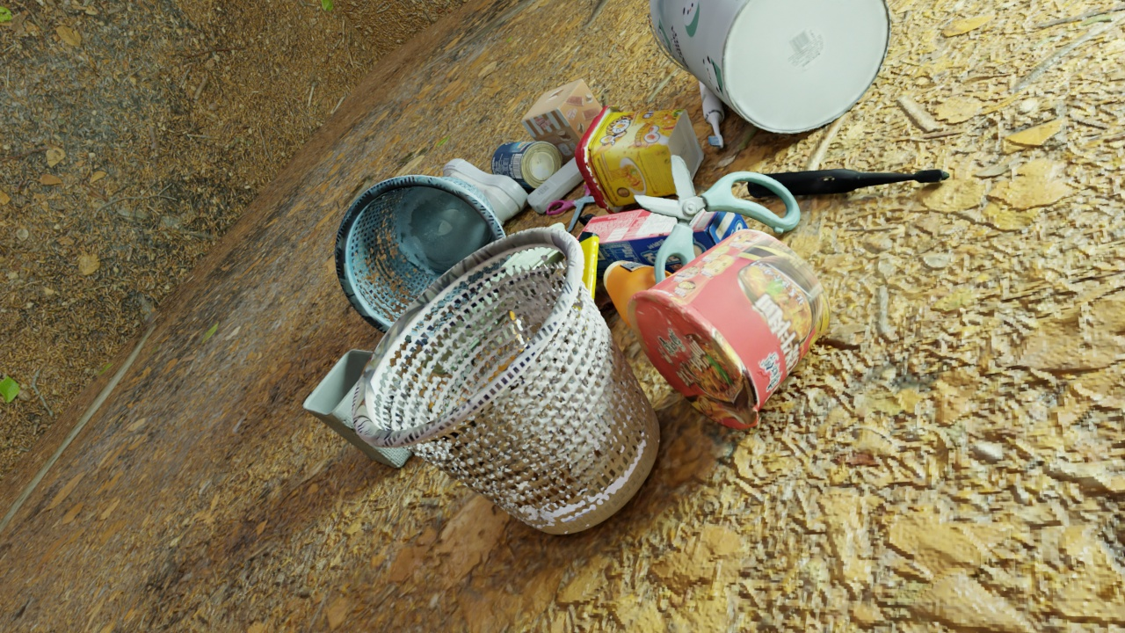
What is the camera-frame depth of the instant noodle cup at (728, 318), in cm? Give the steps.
Opposite edges: (663, 377), (820, 282)
True size across the line of sight ≈ 14.7 cm
Size in the image = √((820 - 663)² + (377 - 282)²) = 184 px
Focal length ≈ 810 px
Distance = focal length × true size / size in the image = 810 × 14.7 / 184 = 64.7 cm
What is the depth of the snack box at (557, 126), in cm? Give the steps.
Opposite edges: (583, 79), (535, 139)
True size across the line of sight ≈ 12.1 cm
Size in the image = √((583 - 535)² + (139 - 79)²) = 77 px
Distance = focal length × true size / size in the image = 810 × 12.1 / 77 = 127.3 cm
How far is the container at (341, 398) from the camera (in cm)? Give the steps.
Opposite edges: (317, 386), (411, 455)
True size across the line of sight ≈ 13.6 cm
Size in the image = √((411 - 317)² + (455 - 386)²) = 117 px
Distance = focal length × true size / size in the image = 810 × 13.6 / 117 = 94.2 cm
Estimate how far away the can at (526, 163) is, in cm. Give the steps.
Opposite edges: (491, 165), (561, 165)
True size across the line of sight ≈ 11.2 cm
Size in the image = 561 - 491 = 70 px
Distance = focal length × true size / size in the image = 810 × 11.2 / 70 = 129.6 cm
